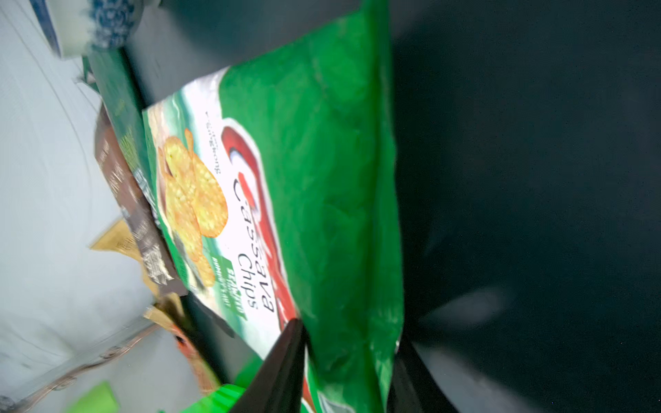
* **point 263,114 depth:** 7.4 cm
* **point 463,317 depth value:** 7.4 cm
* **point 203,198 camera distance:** 14.9 cm
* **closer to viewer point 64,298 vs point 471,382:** Point 471,382
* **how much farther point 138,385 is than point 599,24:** 65.6 cm
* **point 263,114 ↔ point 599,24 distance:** 7.8 cm
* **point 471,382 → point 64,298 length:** 89.6 cm
